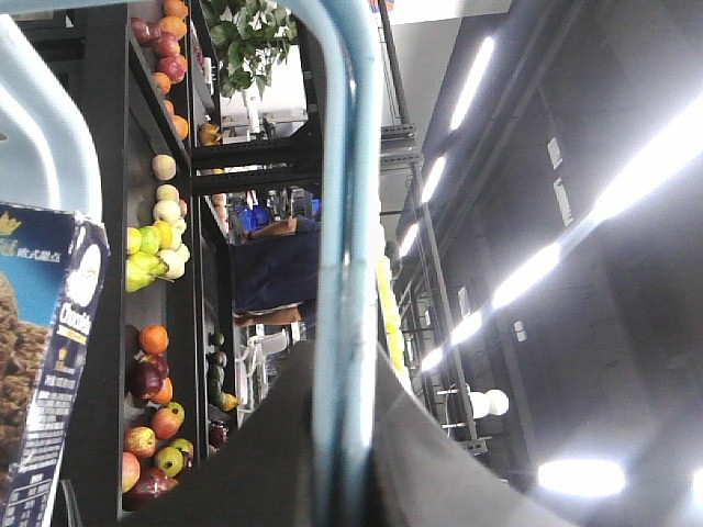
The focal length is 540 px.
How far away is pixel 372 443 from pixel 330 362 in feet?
0.068

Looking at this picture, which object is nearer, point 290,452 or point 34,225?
point 290,452

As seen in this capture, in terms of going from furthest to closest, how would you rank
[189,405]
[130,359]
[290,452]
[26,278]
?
[189,405] > [130,359] > [26,278] > [290,452]

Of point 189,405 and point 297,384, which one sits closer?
point 297,384

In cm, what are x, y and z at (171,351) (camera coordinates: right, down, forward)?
(-50.1, 34.2, 164.0)

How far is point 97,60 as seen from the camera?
1302mm

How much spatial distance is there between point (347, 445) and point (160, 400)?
1.393 metres

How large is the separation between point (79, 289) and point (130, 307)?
46.87 inches

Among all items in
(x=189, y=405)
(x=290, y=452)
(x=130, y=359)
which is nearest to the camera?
(x=290, y=452)

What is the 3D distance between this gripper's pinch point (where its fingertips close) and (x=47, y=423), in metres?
0.160

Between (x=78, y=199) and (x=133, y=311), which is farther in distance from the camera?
(x=133, y=311)

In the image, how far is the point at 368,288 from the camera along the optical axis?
8.5 centimetres

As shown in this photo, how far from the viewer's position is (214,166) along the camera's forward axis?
2.072m

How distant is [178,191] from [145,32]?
1.763ft

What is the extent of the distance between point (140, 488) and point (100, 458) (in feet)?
0.854

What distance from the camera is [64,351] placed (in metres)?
0.223

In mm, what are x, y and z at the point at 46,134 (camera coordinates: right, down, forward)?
(-130, -46, 244)

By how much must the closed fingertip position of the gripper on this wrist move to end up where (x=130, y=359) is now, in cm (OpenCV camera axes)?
(-49.0, 25.6, 116.5)

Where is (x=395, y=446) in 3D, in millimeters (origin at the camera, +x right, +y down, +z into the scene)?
(8, 28, 73)

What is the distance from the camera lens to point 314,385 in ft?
0.291

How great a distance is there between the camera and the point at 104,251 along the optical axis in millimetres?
229

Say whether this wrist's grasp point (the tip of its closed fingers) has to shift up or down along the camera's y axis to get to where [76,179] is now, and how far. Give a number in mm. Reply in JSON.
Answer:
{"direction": "up", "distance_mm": 57}

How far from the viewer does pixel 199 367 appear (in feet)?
5.469

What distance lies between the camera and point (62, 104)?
24.0cm

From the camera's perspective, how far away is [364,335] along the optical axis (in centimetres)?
9.1

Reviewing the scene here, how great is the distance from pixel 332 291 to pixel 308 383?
0.017 meters

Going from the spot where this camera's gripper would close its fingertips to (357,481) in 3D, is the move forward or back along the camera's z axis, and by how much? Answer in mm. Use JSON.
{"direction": "back", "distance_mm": 37}
